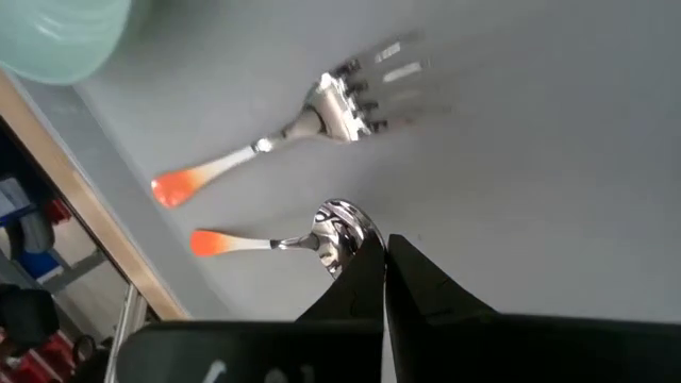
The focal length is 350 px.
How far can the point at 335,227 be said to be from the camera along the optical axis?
131 mm

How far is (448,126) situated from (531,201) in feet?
0.121

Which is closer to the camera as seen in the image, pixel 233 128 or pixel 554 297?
pixel 554 297

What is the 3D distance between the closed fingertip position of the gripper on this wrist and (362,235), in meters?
0.015

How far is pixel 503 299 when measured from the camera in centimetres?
13.7

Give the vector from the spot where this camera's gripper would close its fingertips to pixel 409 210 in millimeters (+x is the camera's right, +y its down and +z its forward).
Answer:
(15, -12, 29)

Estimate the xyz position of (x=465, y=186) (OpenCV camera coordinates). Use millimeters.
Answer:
(42, -3, 122)

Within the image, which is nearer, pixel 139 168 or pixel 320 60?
pixel 320 60

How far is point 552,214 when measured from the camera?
112 mm

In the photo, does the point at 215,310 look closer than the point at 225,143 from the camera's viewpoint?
No

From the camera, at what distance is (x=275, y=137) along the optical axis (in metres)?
0.152

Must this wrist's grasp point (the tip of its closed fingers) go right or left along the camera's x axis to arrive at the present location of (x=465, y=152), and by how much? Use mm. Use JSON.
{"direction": "right", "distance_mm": 30}

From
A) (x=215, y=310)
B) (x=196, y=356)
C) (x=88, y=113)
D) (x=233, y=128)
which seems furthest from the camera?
(x=215, y=310)

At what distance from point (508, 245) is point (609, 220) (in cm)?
3.1

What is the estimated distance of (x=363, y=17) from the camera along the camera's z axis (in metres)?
0.111

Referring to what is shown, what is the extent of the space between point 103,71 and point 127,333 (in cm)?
29.4

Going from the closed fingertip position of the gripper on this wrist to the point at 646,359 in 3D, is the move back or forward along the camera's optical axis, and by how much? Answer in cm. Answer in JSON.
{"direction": "back", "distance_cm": 7.5}

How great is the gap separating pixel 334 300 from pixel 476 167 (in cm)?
7.5

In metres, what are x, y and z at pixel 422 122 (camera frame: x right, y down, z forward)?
(0.026, -0.025, 0.118)

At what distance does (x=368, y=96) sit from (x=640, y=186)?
8.5 centimetres

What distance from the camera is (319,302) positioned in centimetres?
6.5

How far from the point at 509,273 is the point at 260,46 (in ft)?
0.428

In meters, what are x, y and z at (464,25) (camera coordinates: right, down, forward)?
(0.034, -0.049, 0.098)

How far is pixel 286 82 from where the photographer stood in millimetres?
138

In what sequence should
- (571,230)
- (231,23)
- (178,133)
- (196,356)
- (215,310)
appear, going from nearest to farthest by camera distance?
1. (196,356)
2. (571,230)
3. (231,23)
4. (178,133)
5. (215,310)

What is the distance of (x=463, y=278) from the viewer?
14.2 cm

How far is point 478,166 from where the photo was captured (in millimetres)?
116
